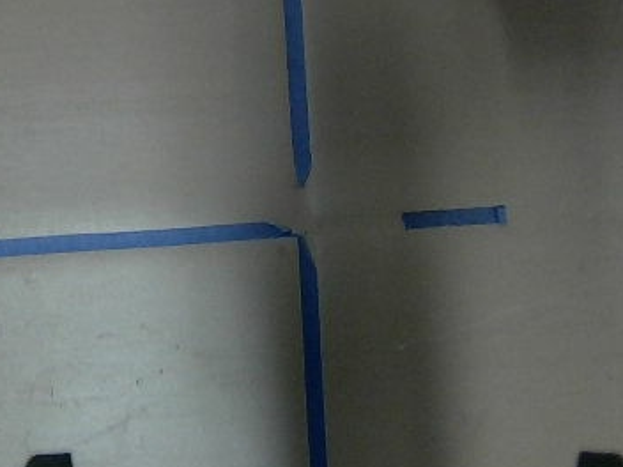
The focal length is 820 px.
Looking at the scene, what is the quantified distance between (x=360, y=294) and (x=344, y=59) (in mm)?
135

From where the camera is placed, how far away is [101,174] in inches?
17.95

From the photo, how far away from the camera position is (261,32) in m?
0.453

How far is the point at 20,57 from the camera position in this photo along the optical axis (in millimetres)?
442

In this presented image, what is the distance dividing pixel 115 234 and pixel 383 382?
0.581 feet

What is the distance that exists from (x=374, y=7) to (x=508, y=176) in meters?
0.124

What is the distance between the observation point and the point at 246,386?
482 mm

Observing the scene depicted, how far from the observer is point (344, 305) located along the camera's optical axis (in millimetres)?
481

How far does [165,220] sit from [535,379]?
0.773ft

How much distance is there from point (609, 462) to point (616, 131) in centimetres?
37.3

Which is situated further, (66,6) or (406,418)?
(406,418)

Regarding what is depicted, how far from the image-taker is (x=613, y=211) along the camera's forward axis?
0.488 m

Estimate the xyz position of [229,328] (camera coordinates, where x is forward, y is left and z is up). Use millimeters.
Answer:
(476, 48, -54)

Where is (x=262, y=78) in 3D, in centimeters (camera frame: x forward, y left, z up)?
(45.7, 2.7, 8.7)

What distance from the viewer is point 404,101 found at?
46.7 cm

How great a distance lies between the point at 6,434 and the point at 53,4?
24.6 cm

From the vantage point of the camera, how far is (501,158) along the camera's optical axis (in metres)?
0.477

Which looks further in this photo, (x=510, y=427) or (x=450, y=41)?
(x=510, y=427)

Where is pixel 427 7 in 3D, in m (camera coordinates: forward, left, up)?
(0.460, -0.066, 0.128)

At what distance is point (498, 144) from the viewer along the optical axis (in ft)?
1.561

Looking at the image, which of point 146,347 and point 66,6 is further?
point 146,347
